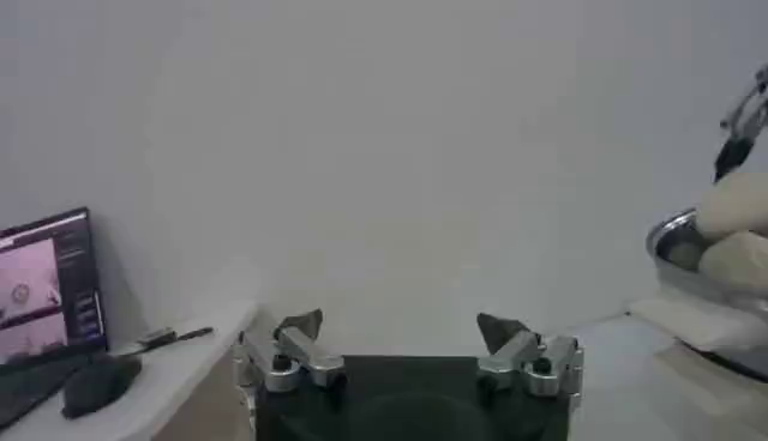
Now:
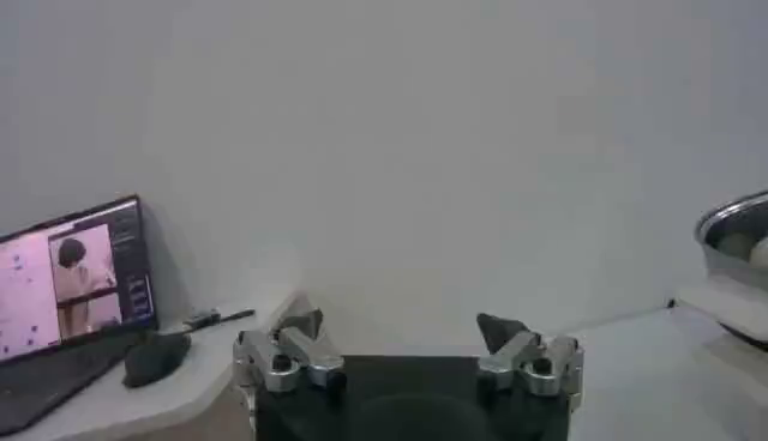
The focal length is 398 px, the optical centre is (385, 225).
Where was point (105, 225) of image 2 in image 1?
[49, 240]
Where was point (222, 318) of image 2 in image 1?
[177, 336]
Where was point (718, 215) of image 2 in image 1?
[667, 226]
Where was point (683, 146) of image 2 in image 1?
[636, 159]
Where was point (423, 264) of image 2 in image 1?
[388, 276]
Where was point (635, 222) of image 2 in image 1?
[594, 232]
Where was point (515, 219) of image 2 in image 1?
[479, 230]
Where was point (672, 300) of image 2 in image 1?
[627, 311]
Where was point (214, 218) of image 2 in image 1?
[170, 231]
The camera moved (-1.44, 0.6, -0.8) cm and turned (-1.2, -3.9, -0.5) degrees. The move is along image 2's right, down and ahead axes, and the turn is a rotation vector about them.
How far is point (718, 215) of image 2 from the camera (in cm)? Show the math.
Match in image 1: (667, 226)
Lens distortion: small
With the camera's turn undone = (667, 226) rotated by (1.2, 3.9, 0.5) degrees = (710, 220)
Parallax in x = 710 - 718 = -8 px, too small to triangulate
Depth ≈ 42.1 cm
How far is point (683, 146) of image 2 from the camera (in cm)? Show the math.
Match in image 1: (636, 159)
Lens distortion: small
With the camera's turn undone = (636, 159) rotated by (1.2, 3.9, 0.5) degrees = (677, 149)
Parallax in x = 677 - 683 = -6 px, too small to triangulate
Depth ≈ 63.1 cm
